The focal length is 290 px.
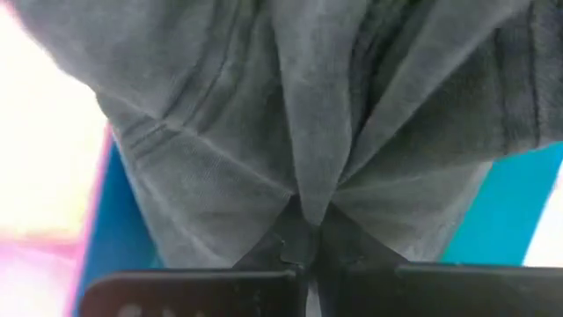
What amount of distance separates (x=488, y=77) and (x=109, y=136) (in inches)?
5.65

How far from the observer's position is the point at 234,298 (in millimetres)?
35

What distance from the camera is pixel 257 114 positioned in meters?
0.093

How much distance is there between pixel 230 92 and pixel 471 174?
0.090 m

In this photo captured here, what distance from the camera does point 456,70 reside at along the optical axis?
8.3cm

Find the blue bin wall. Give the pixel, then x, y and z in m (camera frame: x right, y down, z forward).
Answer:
[115, 230], at (-0.081, 0.035, 0.141)

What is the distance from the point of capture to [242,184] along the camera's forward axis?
0.344ft

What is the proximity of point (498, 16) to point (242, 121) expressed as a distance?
7.6cm

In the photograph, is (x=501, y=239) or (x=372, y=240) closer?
(x=372, y=240)

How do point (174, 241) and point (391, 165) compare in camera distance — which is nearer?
point (391, 165)

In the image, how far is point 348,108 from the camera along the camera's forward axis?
0.265 feet

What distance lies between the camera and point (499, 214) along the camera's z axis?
0.131 m

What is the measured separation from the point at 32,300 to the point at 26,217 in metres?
0.094

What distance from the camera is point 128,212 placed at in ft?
0.476

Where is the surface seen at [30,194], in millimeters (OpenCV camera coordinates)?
(-132, 18, 150)

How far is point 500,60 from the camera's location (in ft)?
0.262

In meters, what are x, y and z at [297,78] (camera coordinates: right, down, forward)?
(0.005, -0.023, 0.079)
